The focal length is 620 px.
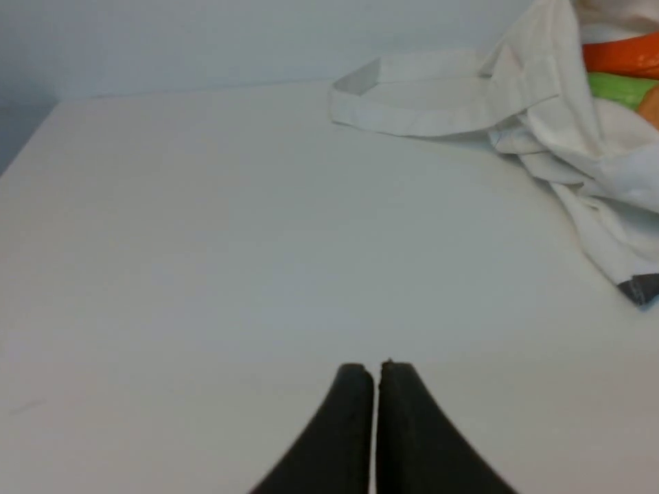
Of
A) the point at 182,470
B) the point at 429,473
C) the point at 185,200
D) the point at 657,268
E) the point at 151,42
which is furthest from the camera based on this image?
the point at 151,42

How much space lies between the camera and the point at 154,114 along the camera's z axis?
20.85 inches

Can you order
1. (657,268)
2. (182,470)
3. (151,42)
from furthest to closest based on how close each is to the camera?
(151,42)
(657,268)
(182,470)

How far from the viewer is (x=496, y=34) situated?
1.717 feet

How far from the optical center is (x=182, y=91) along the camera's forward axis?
56.0 cm

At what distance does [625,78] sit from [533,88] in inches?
3.11

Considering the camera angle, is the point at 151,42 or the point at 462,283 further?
the point at 151,42

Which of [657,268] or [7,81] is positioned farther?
[7,81]

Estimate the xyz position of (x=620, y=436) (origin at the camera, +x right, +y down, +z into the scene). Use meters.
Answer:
(0.120, 0.079, 0.251)

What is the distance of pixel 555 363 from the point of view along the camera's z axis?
0.284m

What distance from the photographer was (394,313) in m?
0.321

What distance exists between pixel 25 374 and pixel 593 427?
0.267 m

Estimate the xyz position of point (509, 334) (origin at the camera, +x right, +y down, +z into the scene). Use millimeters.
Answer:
(89, 43, 301)

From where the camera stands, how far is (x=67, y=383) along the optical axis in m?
0.307

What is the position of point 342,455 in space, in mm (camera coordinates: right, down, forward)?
(2, 28, 82)

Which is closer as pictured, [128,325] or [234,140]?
[128,325]

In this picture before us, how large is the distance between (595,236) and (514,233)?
4.7 cm

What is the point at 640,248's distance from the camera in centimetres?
32.1

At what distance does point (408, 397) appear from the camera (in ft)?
0.323

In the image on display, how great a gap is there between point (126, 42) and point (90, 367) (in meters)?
0.318

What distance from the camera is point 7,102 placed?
1.869 feet

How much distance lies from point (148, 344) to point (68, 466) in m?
0.070

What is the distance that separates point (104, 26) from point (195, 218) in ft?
0.720
